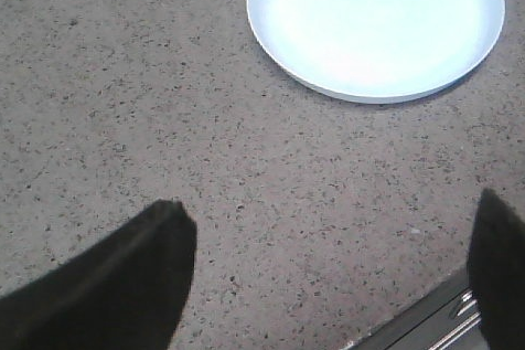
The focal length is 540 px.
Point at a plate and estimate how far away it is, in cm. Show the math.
Position in the image: (374, 9)
Endpoints: (247, 9), (503, 9)
Apparent span = 503 − 247 = 256 px
True span ≈ 18.1 cm
Depth = focal length × true span / apparent span = 540 × 18.1 / 256 = 38.2 cm
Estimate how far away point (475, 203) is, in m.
0.318
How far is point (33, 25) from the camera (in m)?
0.401
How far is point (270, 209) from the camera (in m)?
0.316
